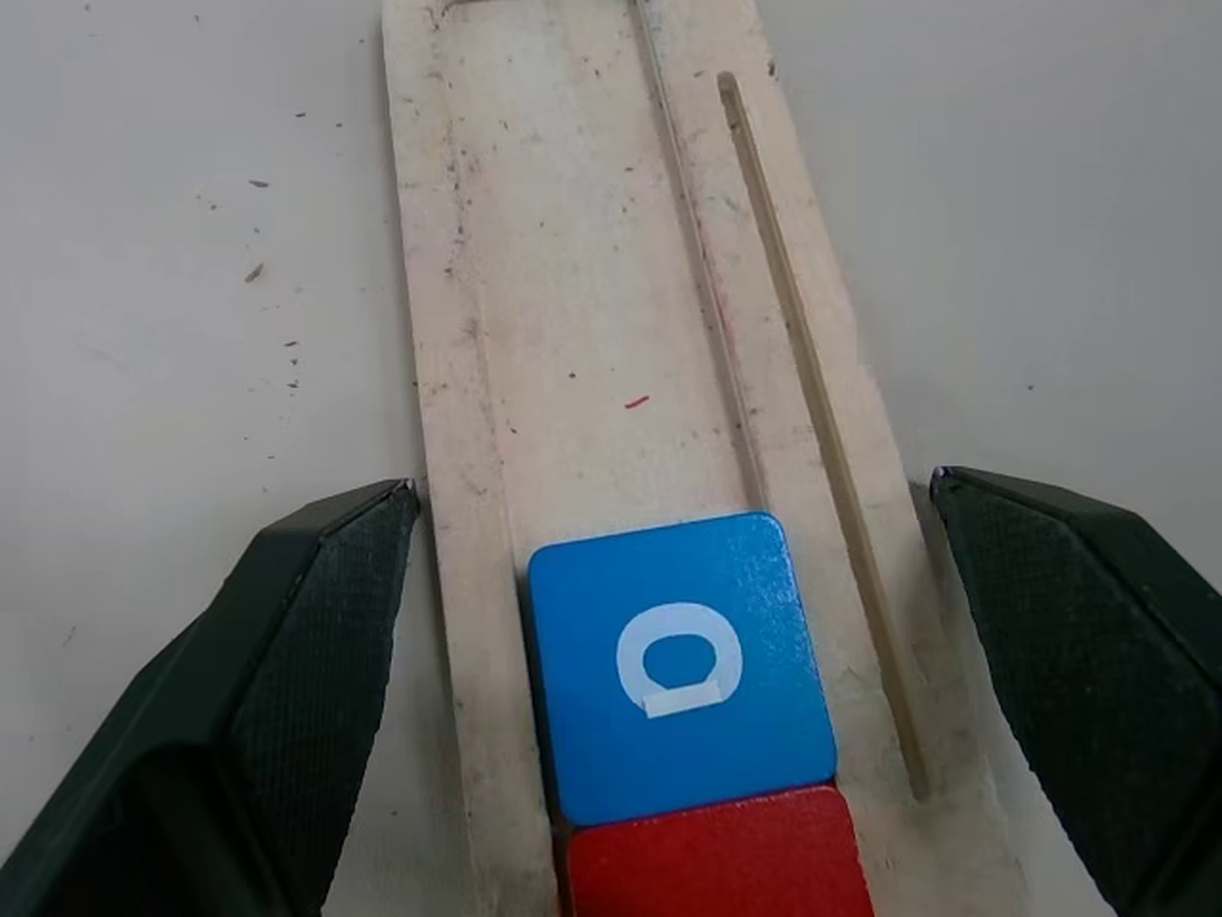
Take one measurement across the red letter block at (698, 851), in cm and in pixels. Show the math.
Physical size ≈ 3.1 cm
Edge pixels: (566, 851), (856, 851)
Size in the image = 856 − 566 = 290 px
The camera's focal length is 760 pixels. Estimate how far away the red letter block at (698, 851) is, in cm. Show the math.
Depth = focal length × physical size / size in the image = 760 × 3.1 / 290 = 8.1 cm
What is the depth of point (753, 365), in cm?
10.5
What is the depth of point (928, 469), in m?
0.110
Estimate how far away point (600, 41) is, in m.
0.124
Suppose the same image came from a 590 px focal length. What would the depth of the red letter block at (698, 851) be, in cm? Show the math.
Depth = focal length × physical size / size in the image = 590 × 3.1 / 290 = 6.3 cm
